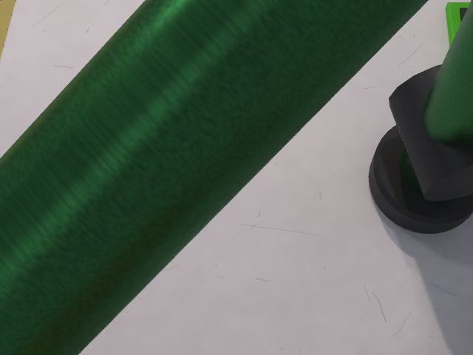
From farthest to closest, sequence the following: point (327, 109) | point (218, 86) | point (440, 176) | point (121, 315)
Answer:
point (327, 109) > point (121, 315) > point (440, 176) > point (218, 86)

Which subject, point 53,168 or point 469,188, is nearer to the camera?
point 53,168

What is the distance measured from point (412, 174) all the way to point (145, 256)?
45.9 cm

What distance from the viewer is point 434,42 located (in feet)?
2.50

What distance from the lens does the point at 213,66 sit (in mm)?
203

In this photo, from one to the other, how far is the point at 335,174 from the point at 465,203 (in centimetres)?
11.4

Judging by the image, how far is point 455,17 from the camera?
2.476ft

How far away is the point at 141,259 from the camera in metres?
0.22

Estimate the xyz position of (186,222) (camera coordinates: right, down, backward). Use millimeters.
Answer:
(-14, 12, -221)

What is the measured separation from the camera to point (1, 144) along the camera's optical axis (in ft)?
2.37

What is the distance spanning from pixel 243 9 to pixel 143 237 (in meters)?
0.07

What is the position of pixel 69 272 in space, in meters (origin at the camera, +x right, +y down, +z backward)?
(-0.044, 0.025, -0.215)

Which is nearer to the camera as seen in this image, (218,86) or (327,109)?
(218,86)

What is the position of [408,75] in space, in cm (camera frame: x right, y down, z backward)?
(15.9, -9.4, -74.8)

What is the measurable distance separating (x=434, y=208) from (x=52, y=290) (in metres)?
0.50

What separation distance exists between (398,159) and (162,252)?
18.98 inches

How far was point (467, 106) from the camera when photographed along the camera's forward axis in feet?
1.70

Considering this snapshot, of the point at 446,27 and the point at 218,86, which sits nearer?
the point at 218,86

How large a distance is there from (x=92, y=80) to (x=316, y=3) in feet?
0.21

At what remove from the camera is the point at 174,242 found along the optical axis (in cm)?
22.5

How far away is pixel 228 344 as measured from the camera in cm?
65.8

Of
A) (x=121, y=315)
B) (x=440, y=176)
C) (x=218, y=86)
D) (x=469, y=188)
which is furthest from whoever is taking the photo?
(x=121, y=315)

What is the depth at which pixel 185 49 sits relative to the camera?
0.20 meters
